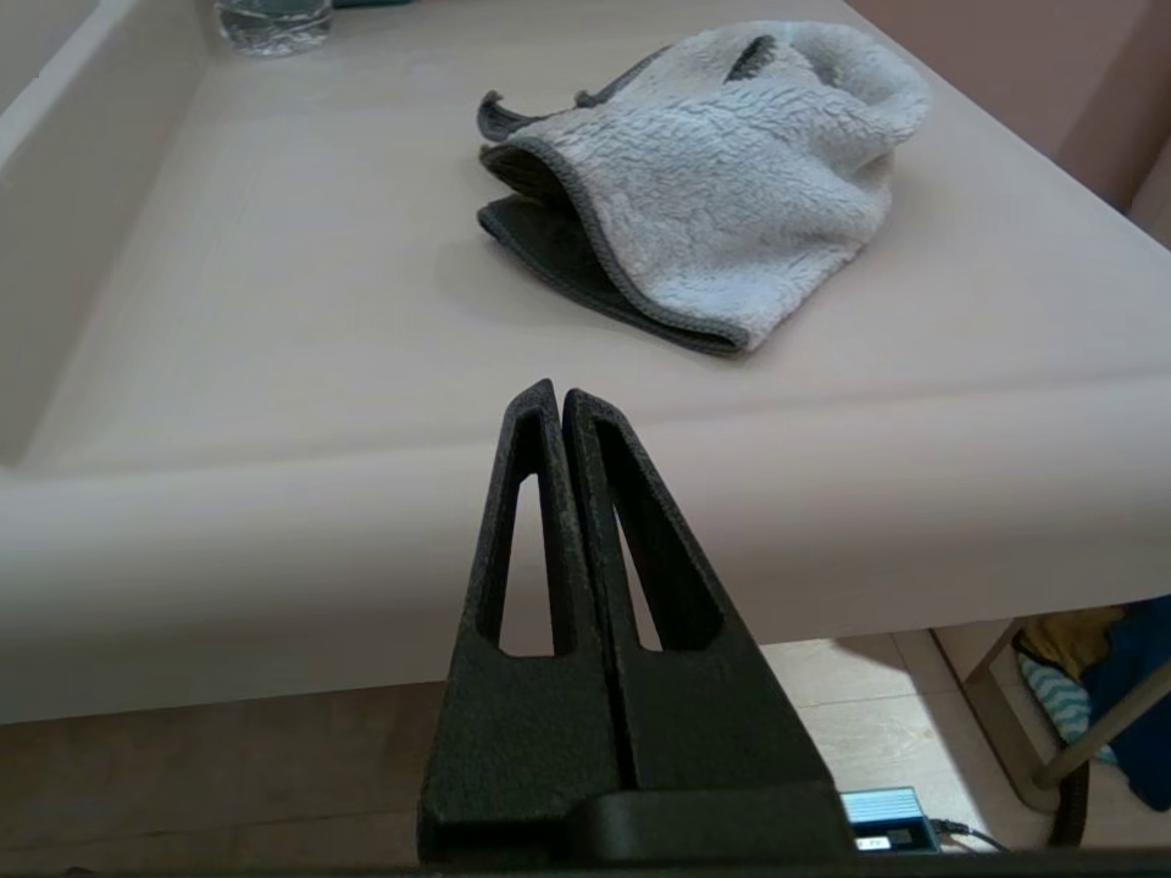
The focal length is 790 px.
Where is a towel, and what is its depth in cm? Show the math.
Pixel: (716, 194)
Edges: (511, 252), (905, 140)
Size in the image = sqrt((905 - 511)^2 + (252 - 140)^2) = 410 px
Physical size: about 13.5 cm
Distance = focal length * physical size / size in the image = 790 * 13.5 / 410 = 26.0 cm
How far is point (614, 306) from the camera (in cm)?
25.7
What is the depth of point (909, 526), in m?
0.21
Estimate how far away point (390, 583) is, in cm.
20.6
